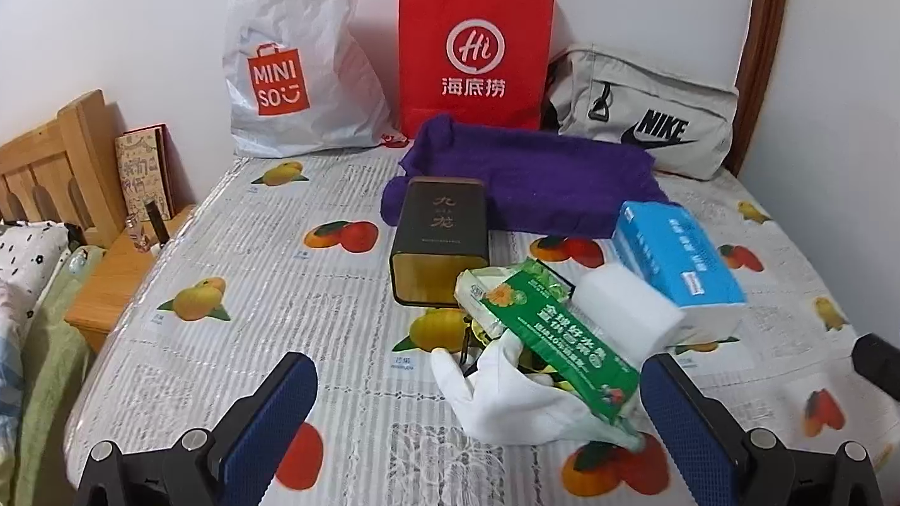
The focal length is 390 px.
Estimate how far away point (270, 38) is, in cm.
39.3
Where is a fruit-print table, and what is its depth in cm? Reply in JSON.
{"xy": [265, 275], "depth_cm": 34.5}
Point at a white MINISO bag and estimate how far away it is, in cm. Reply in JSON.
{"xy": [297, 59], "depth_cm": 41.6}
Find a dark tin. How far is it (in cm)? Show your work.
Location: (438, 240)
Edges: (393, 241), (488, 243)
Apparent size = √((488 − 393)² + (243 − 241)²) = 95 px
Physical size ≈ 7.8 cm
Distance from the camera = focal length × physical size / apparent size = 390 × 7.8 / 95 = 32.0 cm
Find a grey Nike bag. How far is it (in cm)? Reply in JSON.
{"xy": [650, 117], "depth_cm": 55.1}
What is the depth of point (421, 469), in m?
0.22
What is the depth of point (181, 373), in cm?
24.0
